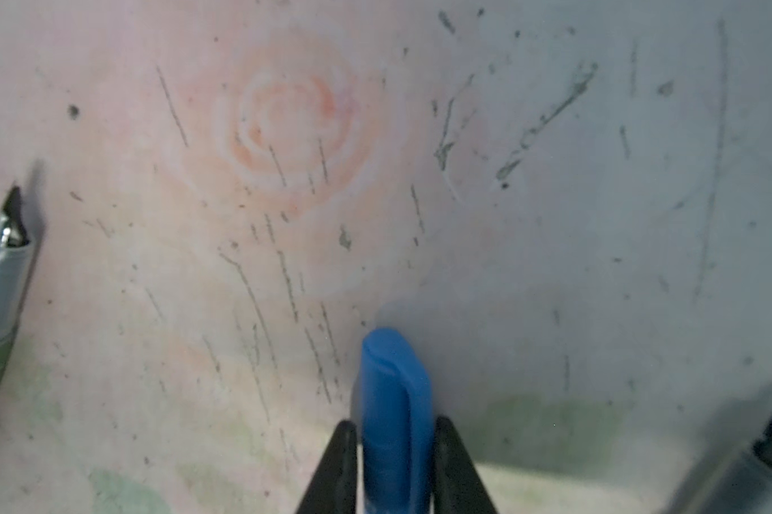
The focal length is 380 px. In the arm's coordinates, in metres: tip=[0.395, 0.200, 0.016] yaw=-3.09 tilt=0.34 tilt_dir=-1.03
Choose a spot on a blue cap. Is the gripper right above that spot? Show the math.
Blue cap: pixel (395, 383)
Spot straight below the gripper: (386, 436)
Offset right in the picture ≈ 0.004 m
Offset up in the picture ≈ 0.017 m
Picture right, in the arm's axes = (cos(yaw), sin(yaw)) = (cos(-3.09), sin(-3.09)) = (-0.999, -0.052)
Picture up, in the arm's axes = (-sin(yaw), cos(yaw)) = (0.052, -0.999)
Move = offset right × picture right + offset up × picture up = 0.004 × (-0.999, -0.052) + 0.017 × (0.052, -0.999) = (-0.003, -0.017) m
Goal = tip + move = (0.395, 0.200) + (-0.003, -0.017) = (0.392, 0.183) m
Distance to move = √((-0.003)² + (-0.017)²) = 0.017 m
Lined up (within 0.02 m)? 0.017 < 0.02, so yes
